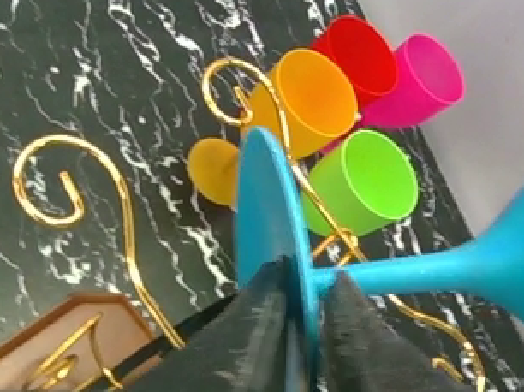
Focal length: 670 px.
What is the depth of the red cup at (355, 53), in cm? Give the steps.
Actual size ≈ 8.5 cm
Endpoints: (331, 22), (387, 93)
Size in pixels = √((387 − 331)² + (93 − 22)²) = 90 px
Depth = focal length × actual size / size in pixels = 670 × 8.5 / 90 = 63.3 cm
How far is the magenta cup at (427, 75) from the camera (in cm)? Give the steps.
Actual size ≈ 10.0 cm
Endpoints: (400, 127), (444, 46)
Size in pixels = √((444 − 400)² + (127 − 46)²) = 92 px
Depth = focal length × actual size / size in pixels = 670 × 10.0 / 92 = 72.8 cm
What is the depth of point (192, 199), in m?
0.650
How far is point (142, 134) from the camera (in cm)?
64.4
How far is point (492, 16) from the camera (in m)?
0.861
